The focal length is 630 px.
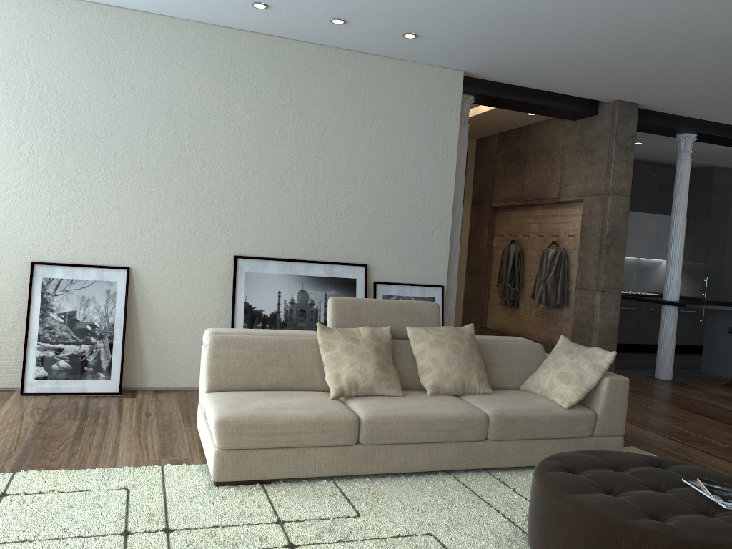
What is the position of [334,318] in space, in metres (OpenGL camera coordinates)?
(-0.20, -0.28, -4.07)

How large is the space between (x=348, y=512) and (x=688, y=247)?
919 centimetres

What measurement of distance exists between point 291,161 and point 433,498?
3.20 meters

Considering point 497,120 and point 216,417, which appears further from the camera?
point 497,120

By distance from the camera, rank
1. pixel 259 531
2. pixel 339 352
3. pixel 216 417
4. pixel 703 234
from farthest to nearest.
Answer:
1. pixel 703 234
2. pixel 339 352
3. pixel 216 417
4. pixel 259 531

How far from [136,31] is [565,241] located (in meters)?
4.99

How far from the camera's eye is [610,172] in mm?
6557

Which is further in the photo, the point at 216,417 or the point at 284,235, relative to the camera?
the point at 284,235

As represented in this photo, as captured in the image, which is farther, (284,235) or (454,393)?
(284,235)

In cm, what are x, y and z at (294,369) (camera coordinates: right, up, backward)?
(-43, -57, -384)

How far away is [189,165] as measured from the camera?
515cm

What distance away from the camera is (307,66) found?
213 inches

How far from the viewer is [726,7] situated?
4.08 metres

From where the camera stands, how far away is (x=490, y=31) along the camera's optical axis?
4838mm

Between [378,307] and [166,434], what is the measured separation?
158cm

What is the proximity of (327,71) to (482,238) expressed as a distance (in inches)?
164

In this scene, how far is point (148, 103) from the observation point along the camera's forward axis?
502cm

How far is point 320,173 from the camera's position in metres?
5.52

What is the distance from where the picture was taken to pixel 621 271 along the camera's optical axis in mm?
6655

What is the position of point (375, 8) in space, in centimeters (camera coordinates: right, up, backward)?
(7, 191, -455)

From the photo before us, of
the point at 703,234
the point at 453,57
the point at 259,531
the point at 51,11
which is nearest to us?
the point at 259,531

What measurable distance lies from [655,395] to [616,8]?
3.98 metres

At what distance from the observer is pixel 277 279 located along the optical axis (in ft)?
17.7
